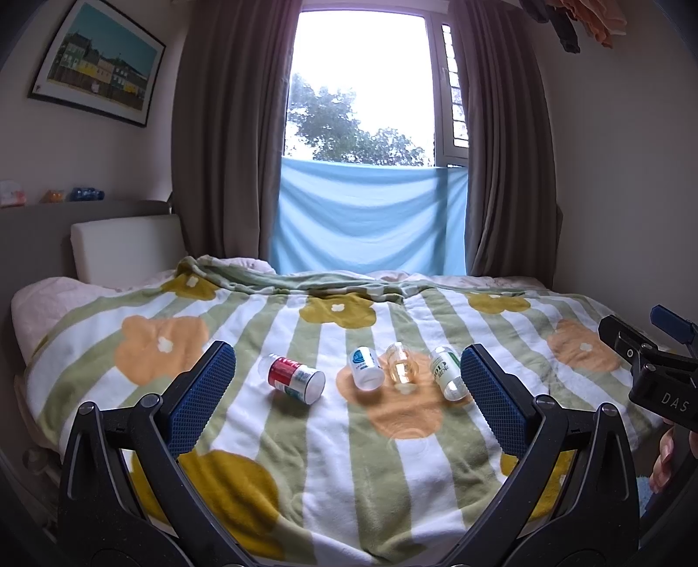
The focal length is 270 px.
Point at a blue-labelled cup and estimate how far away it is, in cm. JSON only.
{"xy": [366, 368], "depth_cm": 48.4}
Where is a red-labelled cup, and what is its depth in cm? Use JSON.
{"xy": [292, 377], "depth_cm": 44.1}
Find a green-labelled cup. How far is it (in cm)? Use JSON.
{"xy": [448, 371], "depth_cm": 45.1}
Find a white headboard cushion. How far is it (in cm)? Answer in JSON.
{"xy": [127, 247], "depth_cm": 77.3}
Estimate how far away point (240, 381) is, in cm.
48.5
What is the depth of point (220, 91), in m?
1.034
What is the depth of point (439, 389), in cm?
47.4
